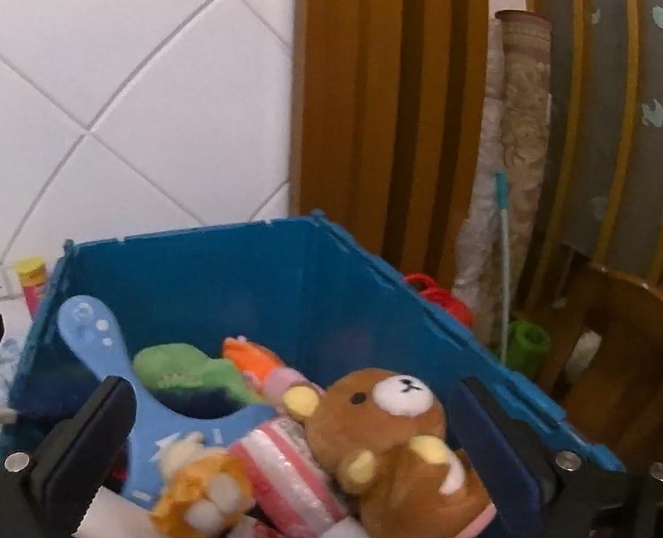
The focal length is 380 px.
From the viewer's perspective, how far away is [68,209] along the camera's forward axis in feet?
2.118

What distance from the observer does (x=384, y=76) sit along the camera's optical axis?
0.703 metres

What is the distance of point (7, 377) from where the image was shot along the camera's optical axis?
0.540 meters

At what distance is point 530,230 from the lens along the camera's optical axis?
1.116m

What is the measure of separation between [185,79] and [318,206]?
38.8cm

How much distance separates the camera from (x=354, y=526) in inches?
8.68

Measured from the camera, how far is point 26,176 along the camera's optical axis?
57.2cm

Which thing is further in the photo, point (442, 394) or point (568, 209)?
point (568, 209)

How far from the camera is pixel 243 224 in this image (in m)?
0.570

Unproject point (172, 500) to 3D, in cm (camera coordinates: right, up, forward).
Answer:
(-10.0, -15.2, 20.1)

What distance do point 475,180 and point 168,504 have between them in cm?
100.6

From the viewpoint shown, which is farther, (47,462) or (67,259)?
(67,259)

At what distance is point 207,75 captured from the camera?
2.221 ft

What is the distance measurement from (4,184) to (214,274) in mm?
510

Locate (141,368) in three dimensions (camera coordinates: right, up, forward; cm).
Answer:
(-27.8, -15.0, 50.4)

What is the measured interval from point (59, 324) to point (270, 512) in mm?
236

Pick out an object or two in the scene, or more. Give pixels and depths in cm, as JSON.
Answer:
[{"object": "blue crate", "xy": [350, 291], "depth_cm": 50.6}, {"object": "orange dress", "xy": [202, 495], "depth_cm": 20.8}]

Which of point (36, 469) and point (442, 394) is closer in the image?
point (36, 469)
